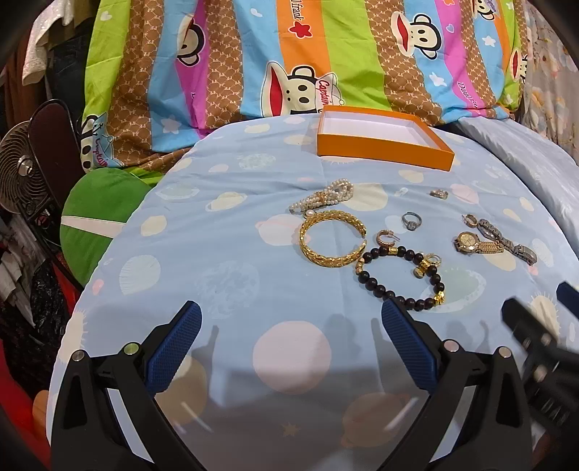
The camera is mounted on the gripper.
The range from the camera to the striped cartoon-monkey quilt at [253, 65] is 46.6 centimeters.
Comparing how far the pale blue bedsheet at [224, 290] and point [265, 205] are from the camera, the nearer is the pale blue bedsheet at [224, 290].
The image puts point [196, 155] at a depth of 34.0 centimeters.
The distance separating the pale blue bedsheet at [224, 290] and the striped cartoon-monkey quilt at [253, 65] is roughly 58.4 centimeters.
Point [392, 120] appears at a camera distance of 40.1 centimeters.
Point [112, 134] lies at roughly 38.3 centimeters from the camera.
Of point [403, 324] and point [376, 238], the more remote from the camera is point [376, 238].
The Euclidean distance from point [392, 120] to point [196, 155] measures 40.3 centimeters.
